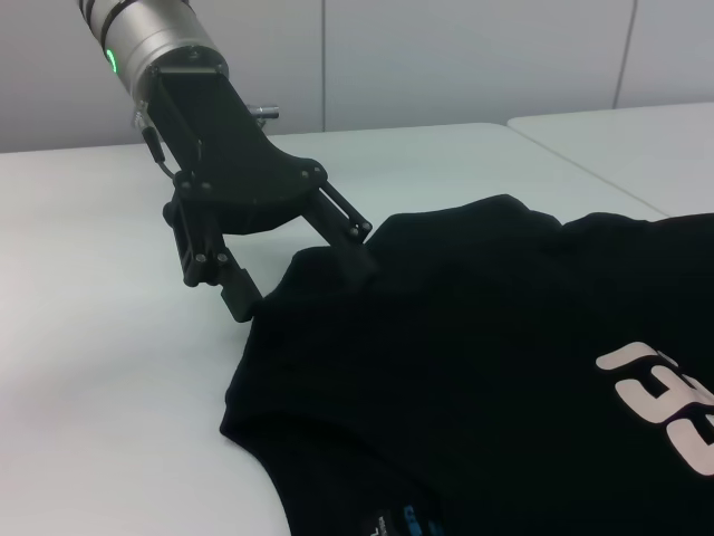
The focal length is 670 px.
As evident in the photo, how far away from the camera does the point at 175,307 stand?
451 mm

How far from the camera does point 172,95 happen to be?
371 millimetres

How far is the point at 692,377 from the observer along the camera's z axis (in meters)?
0.388

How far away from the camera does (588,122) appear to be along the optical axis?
848 millimetres

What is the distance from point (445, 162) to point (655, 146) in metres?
0.247

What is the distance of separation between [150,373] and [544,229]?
0.322 meters

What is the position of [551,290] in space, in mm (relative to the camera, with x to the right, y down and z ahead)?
(129, 15, 466)

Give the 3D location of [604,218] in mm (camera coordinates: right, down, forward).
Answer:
(200, -43, 565)

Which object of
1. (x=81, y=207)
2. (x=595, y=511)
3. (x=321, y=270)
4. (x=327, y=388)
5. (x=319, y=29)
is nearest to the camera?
(x=595, y=511)

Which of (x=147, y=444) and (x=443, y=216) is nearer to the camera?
(x=147, y=444)

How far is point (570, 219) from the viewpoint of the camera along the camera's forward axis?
580 mm

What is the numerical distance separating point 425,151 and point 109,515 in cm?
53.2

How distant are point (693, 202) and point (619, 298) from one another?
0.218 meters

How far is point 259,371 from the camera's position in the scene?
38.2cm

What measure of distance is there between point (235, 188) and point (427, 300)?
0.165 m

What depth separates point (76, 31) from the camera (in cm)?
73.3

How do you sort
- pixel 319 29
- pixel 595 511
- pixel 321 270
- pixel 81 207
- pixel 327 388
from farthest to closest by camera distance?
1. pixel 319 29
2. pixel 81 207
3. pixel 321 270
4. pixel 327 388
5. pixel 595 511

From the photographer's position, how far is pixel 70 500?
12.07 inches

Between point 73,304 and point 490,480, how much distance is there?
0.296 meters

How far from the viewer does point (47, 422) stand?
1.153ft

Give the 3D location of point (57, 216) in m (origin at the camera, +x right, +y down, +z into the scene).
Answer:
(-0.258, -0.045, 0.574)

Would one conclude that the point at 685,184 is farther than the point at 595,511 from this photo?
Yes

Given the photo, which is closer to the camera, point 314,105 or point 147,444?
point 147,444
